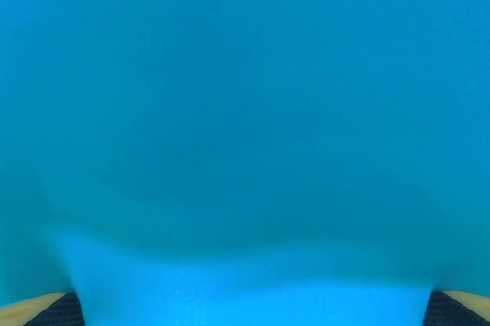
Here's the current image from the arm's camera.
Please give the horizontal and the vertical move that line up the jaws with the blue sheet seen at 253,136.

0.1 cm to the left, 4.8 cm up

